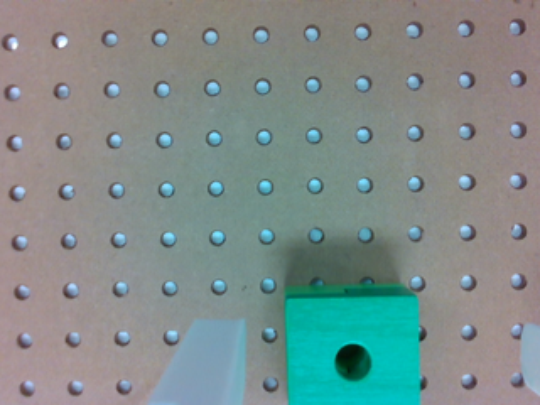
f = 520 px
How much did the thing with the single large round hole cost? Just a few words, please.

Can't tell from the photo.

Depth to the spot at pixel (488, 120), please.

Around 10.2 inches.

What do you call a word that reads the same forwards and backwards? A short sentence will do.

A word that reads the same both ways is called a palindrome.

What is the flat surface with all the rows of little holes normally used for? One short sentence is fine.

It is normally used with hooks or pegs to hang tools and other items.

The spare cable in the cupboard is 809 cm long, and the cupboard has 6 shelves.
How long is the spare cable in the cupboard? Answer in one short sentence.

The spare cable is 809 cm long.

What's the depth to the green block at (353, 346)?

Around 10.1 inches.

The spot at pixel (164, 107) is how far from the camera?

Around 10.3 inches.

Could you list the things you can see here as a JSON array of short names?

["green block with a round hole", "brown perforated board", "pale gripper fingers"]

